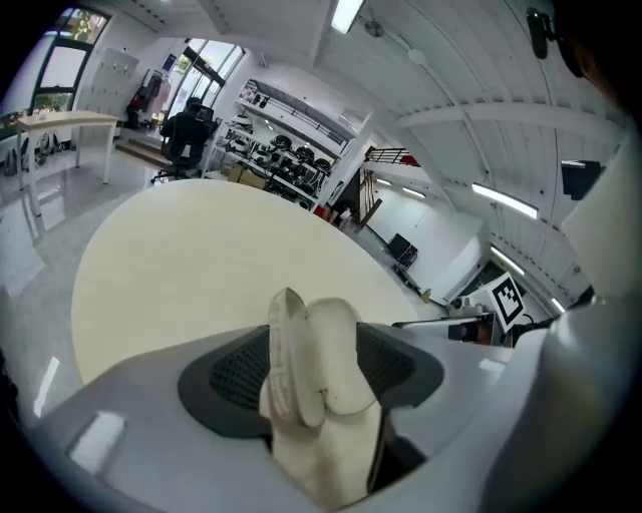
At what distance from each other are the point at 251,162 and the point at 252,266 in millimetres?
2426

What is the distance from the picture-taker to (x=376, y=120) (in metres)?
2.239

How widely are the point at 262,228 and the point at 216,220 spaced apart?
131 millimetres

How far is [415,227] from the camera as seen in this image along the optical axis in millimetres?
4774

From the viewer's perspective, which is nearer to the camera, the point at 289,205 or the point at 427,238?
the point at 289,205

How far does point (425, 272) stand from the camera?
4045 mm

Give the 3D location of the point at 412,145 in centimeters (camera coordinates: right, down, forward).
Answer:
(208.3, -233.3, 256.8)

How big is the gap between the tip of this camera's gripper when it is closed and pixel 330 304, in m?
0.130

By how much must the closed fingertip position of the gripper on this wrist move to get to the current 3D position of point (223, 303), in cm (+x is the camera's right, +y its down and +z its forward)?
(-13.9, 1.7, 7.7)

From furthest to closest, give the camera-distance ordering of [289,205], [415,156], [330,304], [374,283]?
[415,156] → [289,205] → [374,283] → [330,304]

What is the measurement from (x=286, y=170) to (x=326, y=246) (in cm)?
229.8

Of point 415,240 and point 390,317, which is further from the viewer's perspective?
point 415,240

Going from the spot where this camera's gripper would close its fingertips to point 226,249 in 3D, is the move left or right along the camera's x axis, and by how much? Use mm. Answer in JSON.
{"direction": "left", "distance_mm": 186}

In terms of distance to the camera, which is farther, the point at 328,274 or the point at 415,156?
the point at 415,156

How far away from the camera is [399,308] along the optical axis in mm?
505

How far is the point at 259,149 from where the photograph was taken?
2064 millimetres

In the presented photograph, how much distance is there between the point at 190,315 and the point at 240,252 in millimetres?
164

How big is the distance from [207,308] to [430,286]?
5.125m

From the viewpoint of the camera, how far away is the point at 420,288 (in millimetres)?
4037

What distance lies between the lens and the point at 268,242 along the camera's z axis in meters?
0.381

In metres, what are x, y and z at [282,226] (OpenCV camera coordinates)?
(-0.119, -0.089, 0.511)

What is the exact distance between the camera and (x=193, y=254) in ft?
0.701

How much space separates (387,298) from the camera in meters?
0.515

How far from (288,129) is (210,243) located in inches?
111.91

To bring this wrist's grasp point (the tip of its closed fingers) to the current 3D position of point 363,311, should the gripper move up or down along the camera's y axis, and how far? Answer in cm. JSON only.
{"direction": "down", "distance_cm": 9.7}

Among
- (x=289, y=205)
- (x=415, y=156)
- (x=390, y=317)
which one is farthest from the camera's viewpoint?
(x=415, y=156)

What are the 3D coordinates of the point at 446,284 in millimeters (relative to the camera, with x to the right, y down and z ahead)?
(4127, 998, 3909)
